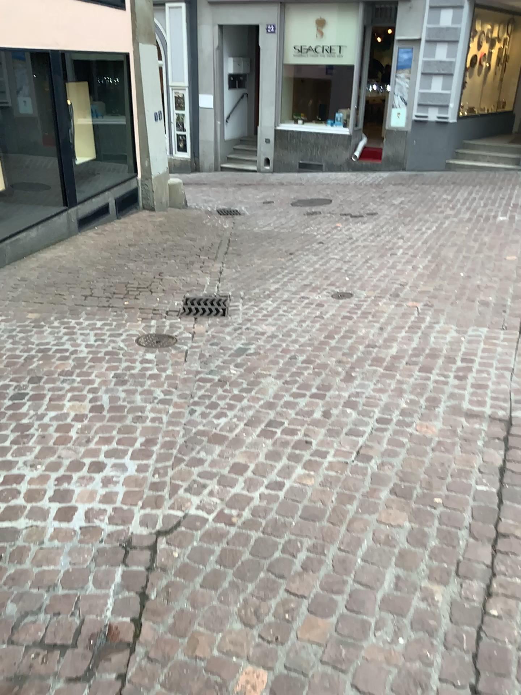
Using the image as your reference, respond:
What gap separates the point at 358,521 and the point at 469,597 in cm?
49

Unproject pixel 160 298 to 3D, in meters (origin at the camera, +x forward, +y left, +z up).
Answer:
(4.88, 0.84, 0.35)

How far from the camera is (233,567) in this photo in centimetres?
205

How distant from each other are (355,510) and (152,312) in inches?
108

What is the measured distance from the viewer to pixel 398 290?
4926mm

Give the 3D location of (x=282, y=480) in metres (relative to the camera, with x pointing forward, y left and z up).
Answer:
(2.51, -0.10, -0.61)

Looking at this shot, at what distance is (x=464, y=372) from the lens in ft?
11.1

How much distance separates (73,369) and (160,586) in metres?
1.88

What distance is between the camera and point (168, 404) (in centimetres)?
317

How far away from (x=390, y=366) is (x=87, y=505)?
1.97 metres

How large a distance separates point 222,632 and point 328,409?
147cm

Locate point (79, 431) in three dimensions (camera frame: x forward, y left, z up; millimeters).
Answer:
(2895, 905, -459)

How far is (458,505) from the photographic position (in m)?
2.29

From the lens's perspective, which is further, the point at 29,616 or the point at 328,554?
the point at 328,554

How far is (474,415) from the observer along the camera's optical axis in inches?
115

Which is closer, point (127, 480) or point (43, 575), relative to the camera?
point (43, 575)

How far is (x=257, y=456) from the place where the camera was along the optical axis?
2689 millimetres

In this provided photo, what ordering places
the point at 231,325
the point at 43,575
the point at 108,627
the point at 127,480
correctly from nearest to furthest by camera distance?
the point at 108,627 → the point at 43,575 → the point at 127,480 → the point at 231,325

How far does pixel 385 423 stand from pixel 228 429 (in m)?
0.79

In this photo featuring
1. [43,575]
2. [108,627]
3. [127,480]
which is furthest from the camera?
[127,480]

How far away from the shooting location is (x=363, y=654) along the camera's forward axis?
169 centimetres

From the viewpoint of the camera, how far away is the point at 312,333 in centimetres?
412
